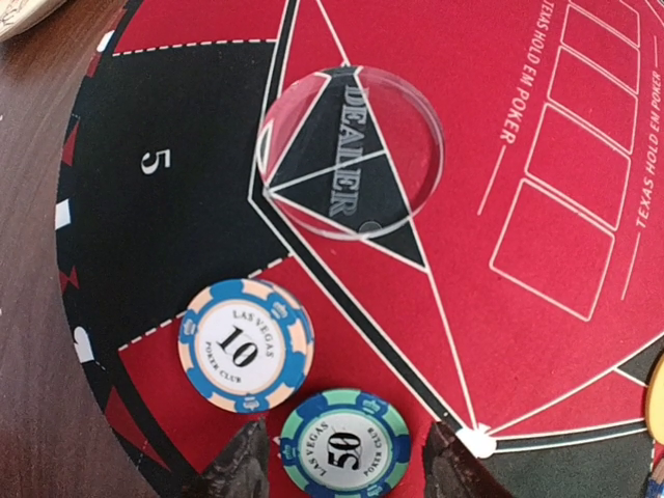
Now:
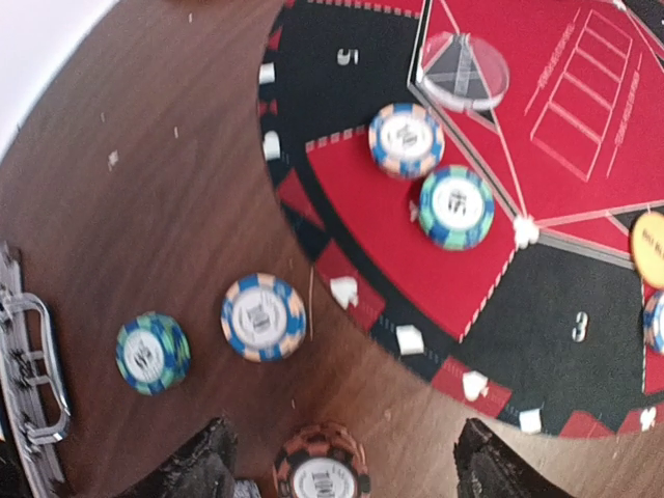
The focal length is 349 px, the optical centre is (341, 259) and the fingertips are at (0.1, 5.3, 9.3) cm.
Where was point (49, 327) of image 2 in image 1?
out of view
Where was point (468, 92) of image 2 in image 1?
[358, 208]
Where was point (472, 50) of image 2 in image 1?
[368, 100]
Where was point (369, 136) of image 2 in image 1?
[180, 351]
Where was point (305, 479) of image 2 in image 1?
out of view
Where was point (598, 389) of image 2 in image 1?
out of view
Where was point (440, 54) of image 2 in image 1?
[299, 134]
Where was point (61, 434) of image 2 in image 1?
out of view
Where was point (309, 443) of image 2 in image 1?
out of view
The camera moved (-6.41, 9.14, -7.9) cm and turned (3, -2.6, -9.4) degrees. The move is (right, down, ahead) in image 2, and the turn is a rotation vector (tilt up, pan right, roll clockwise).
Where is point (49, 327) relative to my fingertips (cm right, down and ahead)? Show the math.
Same point in image 1: out of view, so can't triangulate
Estimated depth ~ 18.4 cm
Right of the camera ~ -20.6 cm
Down from the camera ~ 4.8 cm
Offset = (right, down, depth) - fingertips = (-20.6, 4.8, 18.4) - (0.1, 5.3, 9.3) = (-20.7, -0.5, 9.1) cm
If I closed now, would that point be between the fingertips? no
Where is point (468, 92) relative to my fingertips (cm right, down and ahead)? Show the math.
Same point in image 1: (358, 208)
Lens distortion: too large to triangulate
Estimated depth ~ 18.5 cm
Right of the camera ~ 7.6 cm
Down from the camera ~ -10.0 cm
Offset = (right, down, depth) - fingertips = (7.6, -10.0, 18.5) - (0.1, 5.3, 9.3) = (7.5, -15.3, 9.2) cm
If I closed now, would that point be between the fingertips? no
